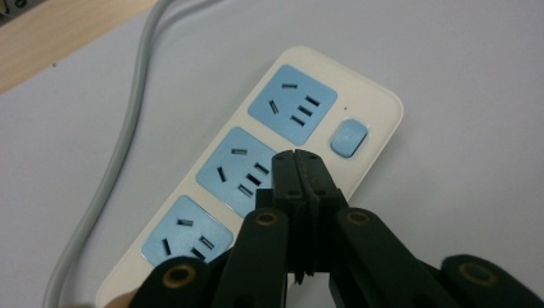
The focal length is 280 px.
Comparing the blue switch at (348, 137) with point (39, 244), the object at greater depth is point (39, 244).
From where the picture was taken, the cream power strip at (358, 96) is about 136 mm away.
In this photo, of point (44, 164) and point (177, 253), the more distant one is point (44, 164).
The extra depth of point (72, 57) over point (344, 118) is 74 mm.
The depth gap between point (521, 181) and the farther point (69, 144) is 41 mm.
